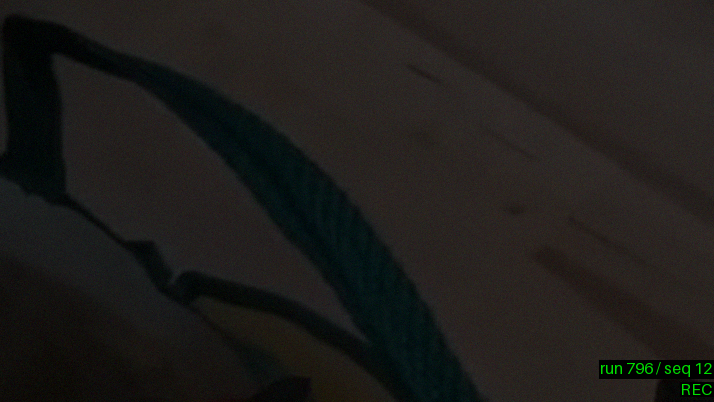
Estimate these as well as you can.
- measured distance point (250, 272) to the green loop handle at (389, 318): 0.215 m
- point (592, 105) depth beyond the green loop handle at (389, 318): 0.200 m
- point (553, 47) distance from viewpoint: 0.325 m
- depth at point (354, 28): 0.361 m
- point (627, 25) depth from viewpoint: 0.319 m
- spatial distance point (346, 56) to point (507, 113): 0.074 m
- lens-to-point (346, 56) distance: 0.355 m
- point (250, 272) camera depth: 0.318 m
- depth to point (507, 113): 0.317 m
